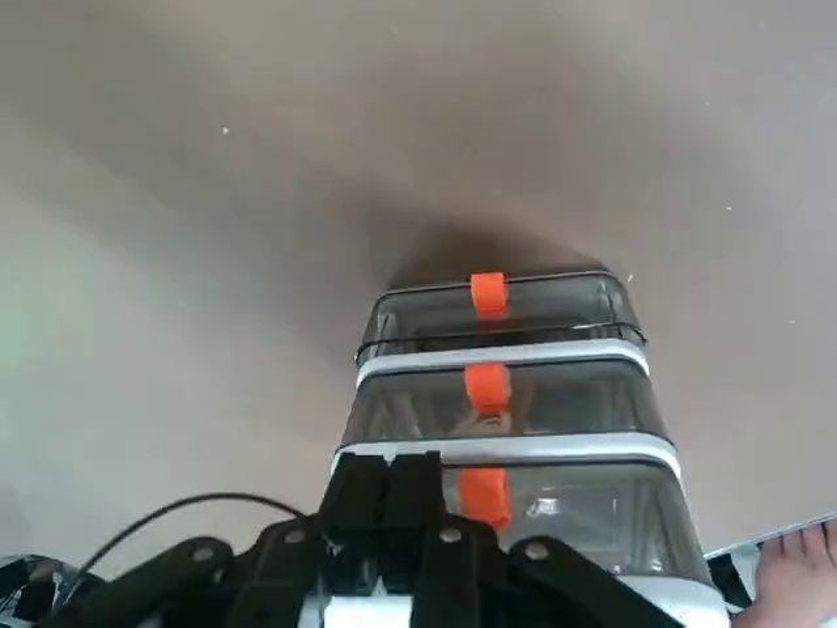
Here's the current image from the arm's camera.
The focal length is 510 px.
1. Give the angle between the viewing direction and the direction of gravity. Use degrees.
40
